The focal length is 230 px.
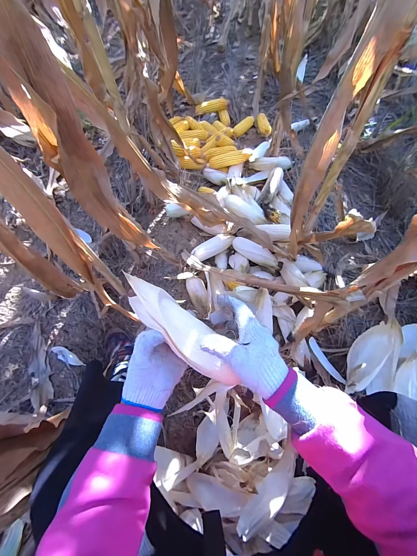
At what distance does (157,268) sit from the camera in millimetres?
907

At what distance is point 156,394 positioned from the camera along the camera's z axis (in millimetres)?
333

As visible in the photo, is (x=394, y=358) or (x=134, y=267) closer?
(x=394, y=358)

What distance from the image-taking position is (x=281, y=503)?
478 mm

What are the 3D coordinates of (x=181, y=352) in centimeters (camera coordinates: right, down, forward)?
(-4.1, 11.1, 34.1)

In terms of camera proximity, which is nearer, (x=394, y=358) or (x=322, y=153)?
(x=322, y=153)

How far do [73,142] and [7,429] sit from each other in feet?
1.519

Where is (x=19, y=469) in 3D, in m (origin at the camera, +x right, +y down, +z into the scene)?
(-0.271, 0.275, 0.329)

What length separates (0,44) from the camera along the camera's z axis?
27.7cm

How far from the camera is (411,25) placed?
0.350 m

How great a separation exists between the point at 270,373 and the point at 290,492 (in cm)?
41.9

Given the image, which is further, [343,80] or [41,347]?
[41,347]

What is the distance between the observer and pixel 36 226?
13.18 inches

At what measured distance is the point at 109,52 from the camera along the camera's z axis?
1.446m

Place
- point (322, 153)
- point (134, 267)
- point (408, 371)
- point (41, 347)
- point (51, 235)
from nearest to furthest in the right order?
point (51, 235)
point (322, 153)
point (408, 371)
point (41, 347)
point (134, 267)

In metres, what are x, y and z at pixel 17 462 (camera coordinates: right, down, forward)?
(-0.278, 0.269, 0.335)

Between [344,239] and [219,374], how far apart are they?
814mm

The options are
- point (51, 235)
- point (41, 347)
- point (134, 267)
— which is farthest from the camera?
point (134, 267)

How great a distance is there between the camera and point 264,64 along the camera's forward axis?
117.3 cm

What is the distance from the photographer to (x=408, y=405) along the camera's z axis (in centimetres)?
32.4

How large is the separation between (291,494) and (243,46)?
2.431 m

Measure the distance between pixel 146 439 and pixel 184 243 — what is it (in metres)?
0.731

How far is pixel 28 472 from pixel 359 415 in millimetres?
461
